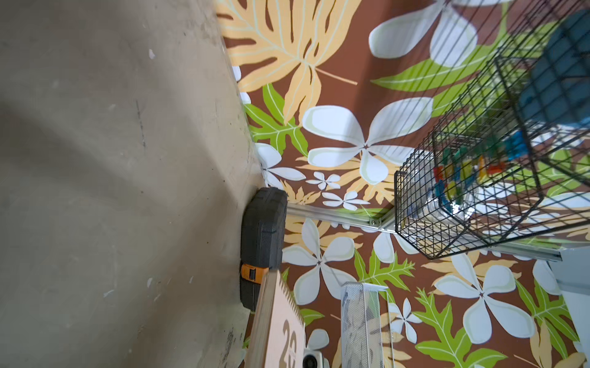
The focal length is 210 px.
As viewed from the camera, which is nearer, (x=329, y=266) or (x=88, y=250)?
(x=88, y=250)

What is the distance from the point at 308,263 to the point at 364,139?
0.453 meters

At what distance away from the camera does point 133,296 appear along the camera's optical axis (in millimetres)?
156

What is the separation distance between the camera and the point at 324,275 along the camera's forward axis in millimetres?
670

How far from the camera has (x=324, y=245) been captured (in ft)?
2.339

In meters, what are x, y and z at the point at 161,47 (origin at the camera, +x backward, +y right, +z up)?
(-0.150, -0.096, 0.093)

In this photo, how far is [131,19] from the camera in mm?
124

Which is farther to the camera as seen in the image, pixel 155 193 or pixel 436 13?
pixel 436 13

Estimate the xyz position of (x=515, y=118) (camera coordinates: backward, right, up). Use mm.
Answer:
(-164, 177, 49)

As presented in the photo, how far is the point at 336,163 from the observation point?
1.555 ft

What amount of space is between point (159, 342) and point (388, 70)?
1.250ft

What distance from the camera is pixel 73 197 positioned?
0.107 metres

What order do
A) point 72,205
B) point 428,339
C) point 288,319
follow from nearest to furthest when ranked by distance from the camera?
point 72,205
point 288,319
point 428,339

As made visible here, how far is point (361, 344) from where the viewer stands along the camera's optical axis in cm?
57.9

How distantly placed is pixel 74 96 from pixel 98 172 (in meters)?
0.038

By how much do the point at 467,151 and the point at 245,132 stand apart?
0.294 metres

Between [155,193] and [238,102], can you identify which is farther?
[238,102]

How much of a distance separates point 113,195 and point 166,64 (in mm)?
96

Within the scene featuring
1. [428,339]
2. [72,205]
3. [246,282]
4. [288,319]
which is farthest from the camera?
[428,339]

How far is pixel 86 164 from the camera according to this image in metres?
0.111

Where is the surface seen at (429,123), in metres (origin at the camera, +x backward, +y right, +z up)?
(-0.326, 0.215, 0.089)

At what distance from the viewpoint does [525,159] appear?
0.527 ft
